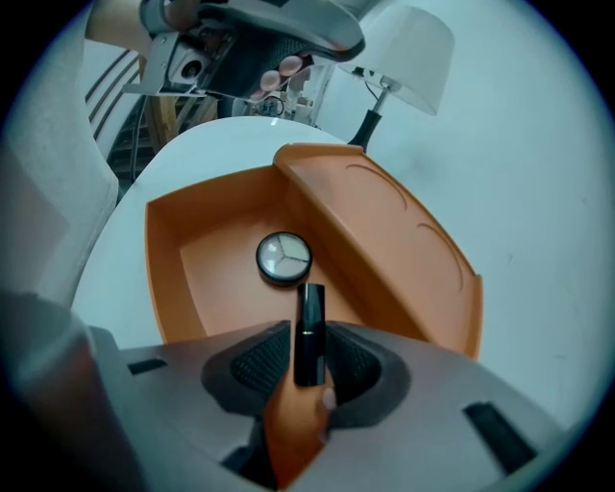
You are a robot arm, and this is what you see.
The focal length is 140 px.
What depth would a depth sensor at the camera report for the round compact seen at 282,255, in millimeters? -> Close to 125 mm.
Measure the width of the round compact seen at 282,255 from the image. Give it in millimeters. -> Probably around 48 mm.
